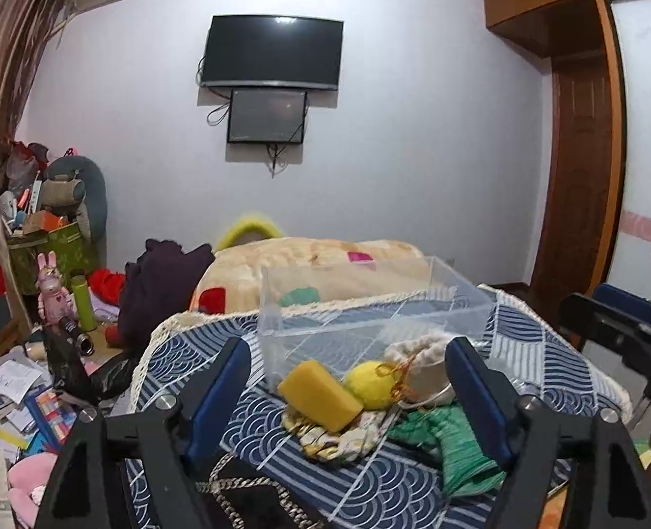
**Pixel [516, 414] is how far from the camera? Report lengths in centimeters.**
6.6 cm

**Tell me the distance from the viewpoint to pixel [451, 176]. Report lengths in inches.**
69.4 in

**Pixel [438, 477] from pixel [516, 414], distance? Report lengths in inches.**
6.9 in

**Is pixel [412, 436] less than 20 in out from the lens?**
yep

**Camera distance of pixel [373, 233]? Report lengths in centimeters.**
178.7 cm

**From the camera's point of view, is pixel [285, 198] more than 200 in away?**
nope

